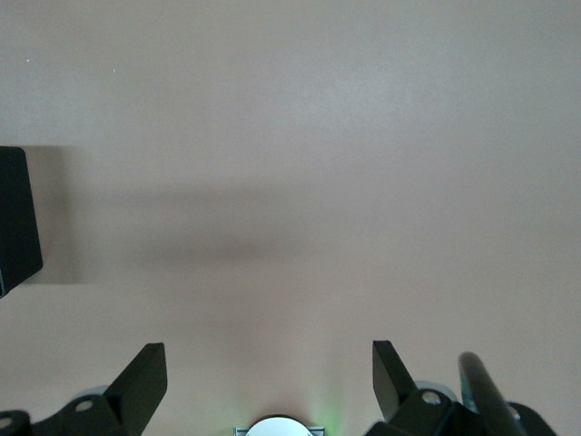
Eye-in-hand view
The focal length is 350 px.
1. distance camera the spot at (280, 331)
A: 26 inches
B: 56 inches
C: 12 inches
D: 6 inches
A
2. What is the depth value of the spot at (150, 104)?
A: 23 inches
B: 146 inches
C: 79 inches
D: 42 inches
A
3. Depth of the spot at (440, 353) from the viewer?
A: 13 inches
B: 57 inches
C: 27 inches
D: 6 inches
C
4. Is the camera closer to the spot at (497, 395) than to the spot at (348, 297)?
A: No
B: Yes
B
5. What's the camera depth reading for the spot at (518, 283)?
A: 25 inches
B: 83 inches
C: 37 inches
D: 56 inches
A
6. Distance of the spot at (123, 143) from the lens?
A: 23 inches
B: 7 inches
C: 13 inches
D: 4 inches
A
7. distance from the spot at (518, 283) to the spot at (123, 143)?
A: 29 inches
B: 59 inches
A
